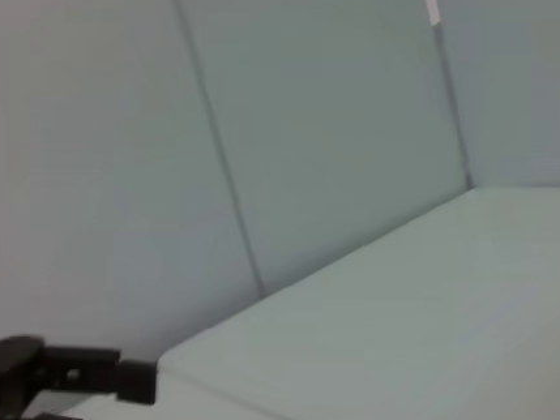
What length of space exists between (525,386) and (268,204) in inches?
17.34

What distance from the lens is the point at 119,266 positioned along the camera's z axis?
2.904ft

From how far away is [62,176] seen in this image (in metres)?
0.84

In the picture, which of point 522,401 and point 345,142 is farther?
point 345,142

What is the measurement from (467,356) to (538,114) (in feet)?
1.54

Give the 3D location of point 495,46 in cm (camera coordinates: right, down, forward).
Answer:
(28.7, -21.9, 104.9)

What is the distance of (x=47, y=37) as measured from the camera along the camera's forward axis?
812 millimetres

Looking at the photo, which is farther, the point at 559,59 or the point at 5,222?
the point at 559,59

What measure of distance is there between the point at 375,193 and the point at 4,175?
1.616 feet

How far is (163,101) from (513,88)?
47.5cm

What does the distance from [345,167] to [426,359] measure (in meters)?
0.39

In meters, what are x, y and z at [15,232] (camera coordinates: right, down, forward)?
(-0.271, 0.023, 0.820)

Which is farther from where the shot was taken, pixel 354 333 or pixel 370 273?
pixel 370 273

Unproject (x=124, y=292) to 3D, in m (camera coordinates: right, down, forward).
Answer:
(-0.174, 0.093, 0.893)

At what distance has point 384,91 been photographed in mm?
1069

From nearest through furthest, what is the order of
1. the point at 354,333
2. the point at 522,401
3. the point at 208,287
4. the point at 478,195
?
the point at 522,401 → the point at 354,333 → the point at 208,287 → the point at 478,195

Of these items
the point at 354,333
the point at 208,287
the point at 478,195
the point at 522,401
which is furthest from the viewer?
the point at 478,195

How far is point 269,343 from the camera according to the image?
83.3 centimetres

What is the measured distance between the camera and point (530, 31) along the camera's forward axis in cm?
100.5

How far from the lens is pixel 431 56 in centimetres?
110.7

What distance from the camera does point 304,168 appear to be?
1.01 meters

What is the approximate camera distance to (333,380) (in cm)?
71.8

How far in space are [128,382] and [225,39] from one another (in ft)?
1.74
